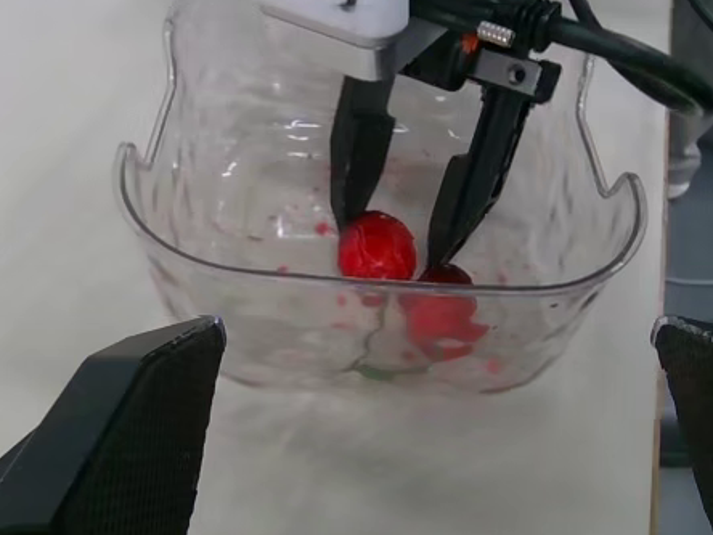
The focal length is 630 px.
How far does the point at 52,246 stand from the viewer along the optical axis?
24.1cm

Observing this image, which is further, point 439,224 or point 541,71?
point 439,224

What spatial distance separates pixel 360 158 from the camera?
234 mm

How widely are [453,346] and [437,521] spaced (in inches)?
2.29

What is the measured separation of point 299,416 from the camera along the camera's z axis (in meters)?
0.206

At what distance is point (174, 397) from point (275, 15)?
10.0cm

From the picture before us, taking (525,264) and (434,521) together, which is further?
(525,264)

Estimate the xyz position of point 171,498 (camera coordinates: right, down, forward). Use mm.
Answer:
(-22, 28, 75)

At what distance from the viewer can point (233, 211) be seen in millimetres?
258

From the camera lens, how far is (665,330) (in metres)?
0.096

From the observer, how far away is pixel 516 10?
143mm

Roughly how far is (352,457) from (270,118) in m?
0.164

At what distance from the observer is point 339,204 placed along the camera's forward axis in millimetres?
243

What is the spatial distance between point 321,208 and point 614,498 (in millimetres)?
153

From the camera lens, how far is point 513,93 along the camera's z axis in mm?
185

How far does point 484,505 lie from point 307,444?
0.058 m

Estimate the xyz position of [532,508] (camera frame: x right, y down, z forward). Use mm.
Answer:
(55, 75, 192)

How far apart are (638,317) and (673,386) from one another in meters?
0.158

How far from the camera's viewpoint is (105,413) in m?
0.065

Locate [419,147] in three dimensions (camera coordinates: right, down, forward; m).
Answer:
(0.029, -0.055, 0.288)
